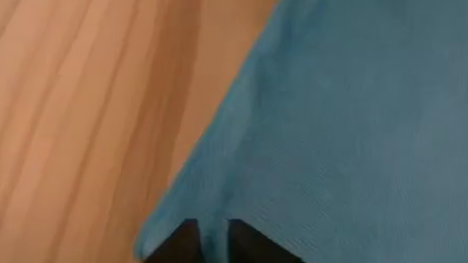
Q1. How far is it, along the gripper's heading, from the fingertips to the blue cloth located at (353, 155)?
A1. 59 millimeters

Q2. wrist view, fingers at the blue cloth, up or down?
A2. up

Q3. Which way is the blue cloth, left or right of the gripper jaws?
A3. right

